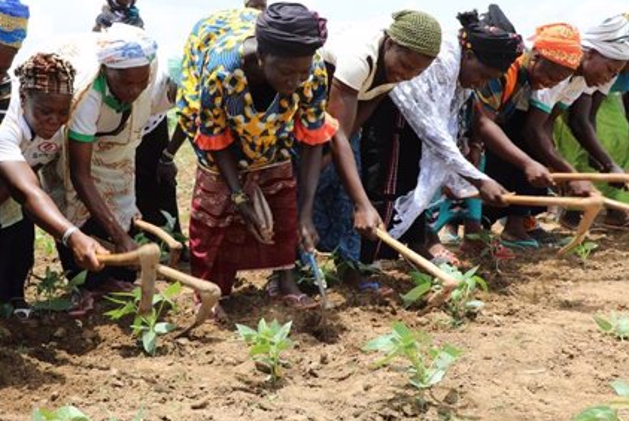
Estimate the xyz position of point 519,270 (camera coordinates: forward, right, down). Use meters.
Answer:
(4.71, 1.09, 0.32)

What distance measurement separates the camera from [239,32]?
11.2 feet

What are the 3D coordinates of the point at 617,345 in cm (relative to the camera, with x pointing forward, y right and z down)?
(347, 117, 52)

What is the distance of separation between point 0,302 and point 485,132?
2.59 meters

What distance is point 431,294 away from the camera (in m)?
3.79

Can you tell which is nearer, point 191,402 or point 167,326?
point 191,402

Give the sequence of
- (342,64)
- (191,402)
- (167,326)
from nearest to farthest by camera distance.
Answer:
(191,402) < (167,326) < (342,64)

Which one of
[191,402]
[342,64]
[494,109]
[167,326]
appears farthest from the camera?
[494,109]

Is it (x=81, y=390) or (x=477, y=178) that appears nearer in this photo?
(x=81, y=390)

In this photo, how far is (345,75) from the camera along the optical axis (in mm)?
3810

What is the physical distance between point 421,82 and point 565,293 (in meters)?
1.24

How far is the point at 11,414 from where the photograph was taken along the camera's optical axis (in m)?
2.57

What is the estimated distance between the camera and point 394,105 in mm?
4210

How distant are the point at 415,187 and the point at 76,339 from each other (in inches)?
74.9

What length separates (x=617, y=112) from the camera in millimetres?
5970

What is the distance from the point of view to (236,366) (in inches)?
122

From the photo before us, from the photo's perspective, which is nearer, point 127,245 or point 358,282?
point 127,245

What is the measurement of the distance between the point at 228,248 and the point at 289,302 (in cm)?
36

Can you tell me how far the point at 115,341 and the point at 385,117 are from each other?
5.76 ft

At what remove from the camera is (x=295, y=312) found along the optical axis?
373 centimetres

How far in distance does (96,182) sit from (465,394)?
70.8 inches

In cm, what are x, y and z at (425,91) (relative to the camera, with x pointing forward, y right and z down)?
(414, 52, -56)

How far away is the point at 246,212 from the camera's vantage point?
353cm
